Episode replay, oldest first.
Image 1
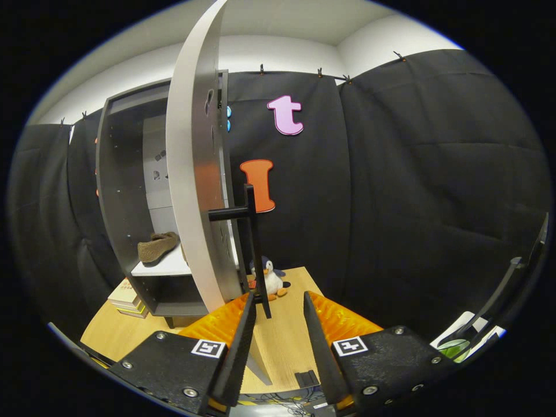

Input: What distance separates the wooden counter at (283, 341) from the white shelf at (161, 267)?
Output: 0.460m
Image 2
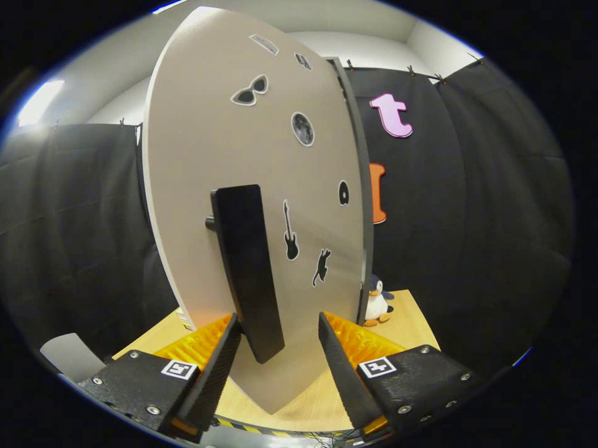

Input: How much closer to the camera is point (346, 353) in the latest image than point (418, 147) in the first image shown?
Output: 0.523m
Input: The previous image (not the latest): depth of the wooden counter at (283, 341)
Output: 0.463m
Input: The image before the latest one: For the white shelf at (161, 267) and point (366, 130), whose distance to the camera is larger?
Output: point (366, 130)
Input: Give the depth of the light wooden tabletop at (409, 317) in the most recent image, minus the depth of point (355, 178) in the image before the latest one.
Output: -0.432m
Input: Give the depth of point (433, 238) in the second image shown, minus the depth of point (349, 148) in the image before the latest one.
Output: -0.171m
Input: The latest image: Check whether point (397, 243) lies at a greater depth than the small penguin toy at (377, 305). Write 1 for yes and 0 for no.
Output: 1
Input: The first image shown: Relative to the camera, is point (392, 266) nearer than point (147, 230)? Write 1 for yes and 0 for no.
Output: 0
